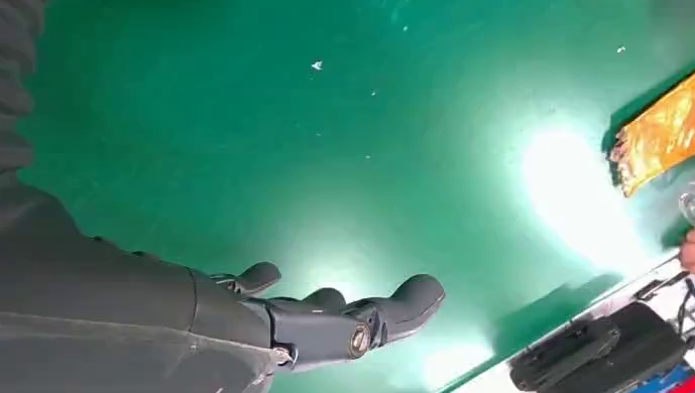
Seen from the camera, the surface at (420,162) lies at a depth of 28.1 cm.
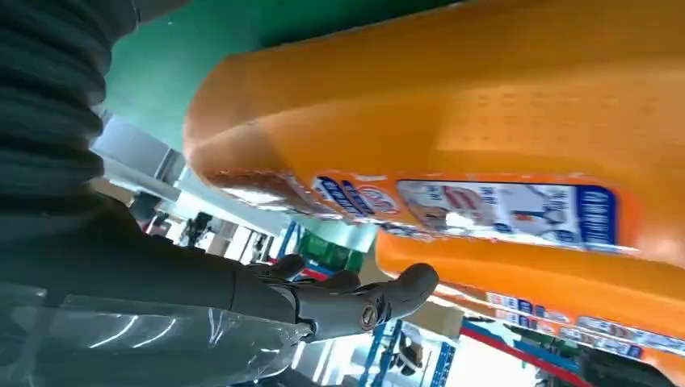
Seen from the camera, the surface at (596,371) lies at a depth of 65.3 cm.
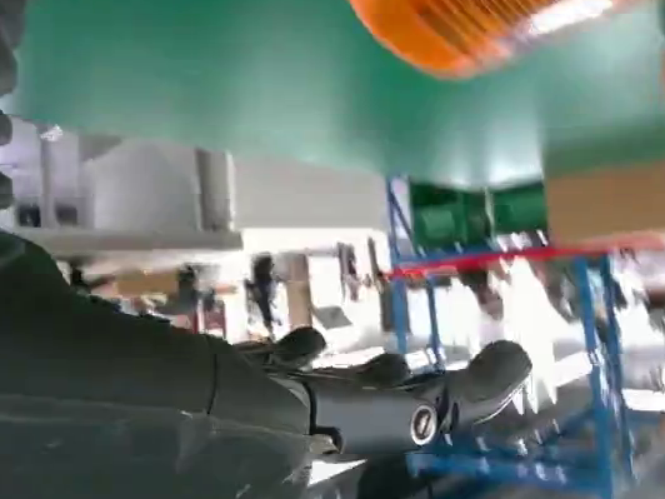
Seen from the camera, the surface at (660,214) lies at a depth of 72.1 cm.
